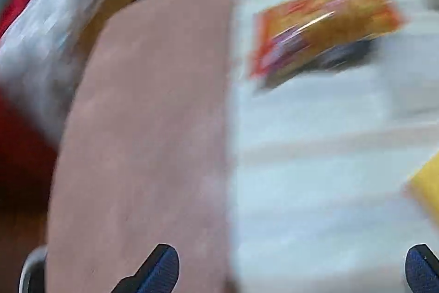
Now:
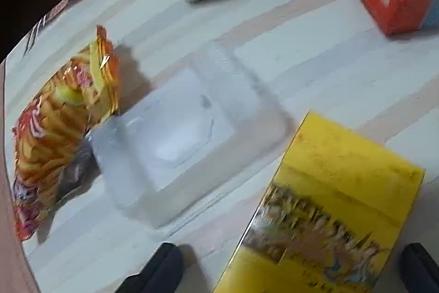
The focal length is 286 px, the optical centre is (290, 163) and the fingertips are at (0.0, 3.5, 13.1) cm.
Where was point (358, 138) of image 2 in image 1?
out of view
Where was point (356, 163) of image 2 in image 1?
out of view
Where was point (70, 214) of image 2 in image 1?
[313, 81]
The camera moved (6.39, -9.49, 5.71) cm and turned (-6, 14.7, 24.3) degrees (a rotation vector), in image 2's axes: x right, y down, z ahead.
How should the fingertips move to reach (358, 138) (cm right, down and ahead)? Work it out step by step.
Match in image 1: out of view, so can't triangulate
Estimated depth ≈ 11.4 cm
Right of the camera = (x − centre x) × depth ÷ focal length = (358 − 290) × 11.4 ÷ 286 = 2.7 cm
Down from the camera = (y − centre y) × depth ÷ focal length = (138 − 163) × 11.4 ÷ 286 = -1.0 cm
From the fingertips = (right, down, depth) − fingertips = (2.7, -1.0, 11.4) − (0.0, 3.5, 13.1) = (2.7, -4.5, -1.7) cm
Between the fingers? no
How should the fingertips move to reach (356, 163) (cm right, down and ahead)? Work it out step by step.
Match in image 1: out of view, so can't triangulate
Estimated depth ≈ 11.2 cm
Right of the camera = (x − centre x) × depth ÷ focal length = (356 − 290) × 11.2 ÷ 286 = 2.6 cm
Down from the camera = (y − centre y) × depth ÷ focal length = (163 − 163) × 11.2 ÷ 286 = 0.0 cm
From the fingertips = (right, down, depth) − fingertips = (2.6, 0.0, 11.2) − (0.0, 3.5, 13.1) = (2.6, -3.5, -1.9) cm
Between the fingers? no
